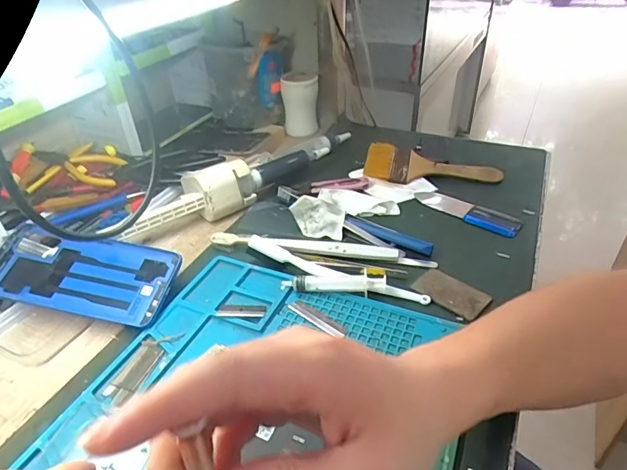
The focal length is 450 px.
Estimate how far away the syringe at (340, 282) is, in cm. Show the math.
Edge pixels: (283, 281), (386, 281)
Physical size across the line of sight: about 9.1 cm
Size in the image = 386 - 283 = 103 px
Depth = focal length * physical size / size in the image = 450 * 9.1 / 103 = 39.8 cm
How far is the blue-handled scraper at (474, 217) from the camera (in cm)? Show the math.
Edge pixels: (414, 195), (520, 230)
Physical size across the line of sight: about 12.4 cm
Size in the image = sqrt((520 - 414)^2 + (230 - 195)^2) = 112 px
Depth = focal length * physical size / size in the image = 450 * 12.4 / 112 = 49.8 cm
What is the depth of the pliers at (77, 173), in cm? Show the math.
Edge pixels: (34, 153), (126, 165)
Physical size across the line of sight: about 11.6 cm
Size in the image = sqrt((126 - 34)^2 + (165 - 153)^2) = 93 px
Depth = focal length * physical size / size in the image = 450 * 11.6 / 93 = 56.1 cm
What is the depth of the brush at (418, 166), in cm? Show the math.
Edge pixels: (366, 151), (500, 181)
Physical size across the line of sight: about 17.4 cm
Size in the image = sqrt((500 - 366)^2 + (181 - 151)^2) = 137 px
Depth = focal length * physical size / size in the image = 450 * 17.4 / 137 = 57.2 cm
